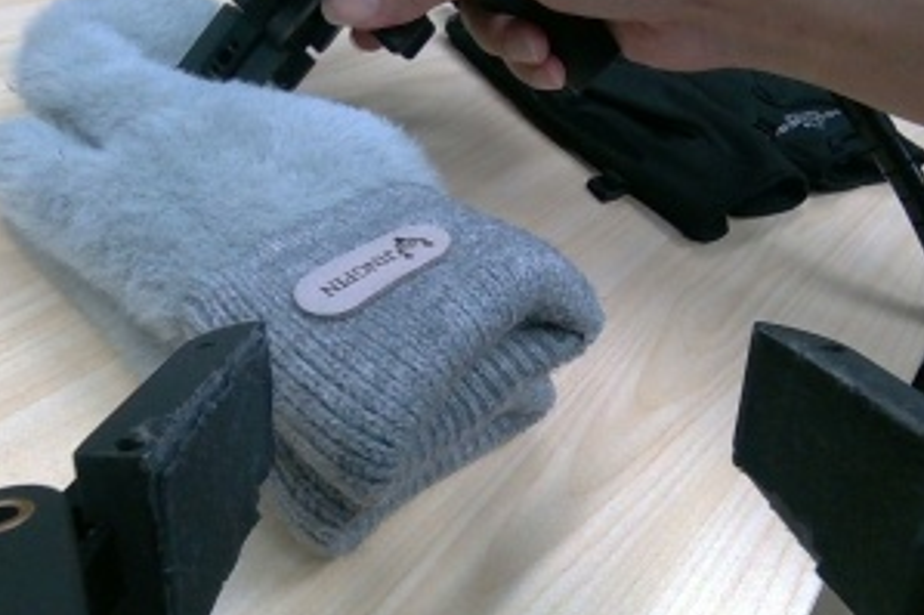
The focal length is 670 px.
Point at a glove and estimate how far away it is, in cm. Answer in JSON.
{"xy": [233, 199], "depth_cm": 17.4}
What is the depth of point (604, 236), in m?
0.28
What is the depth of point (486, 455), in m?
0.20
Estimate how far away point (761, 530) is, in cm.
19.5
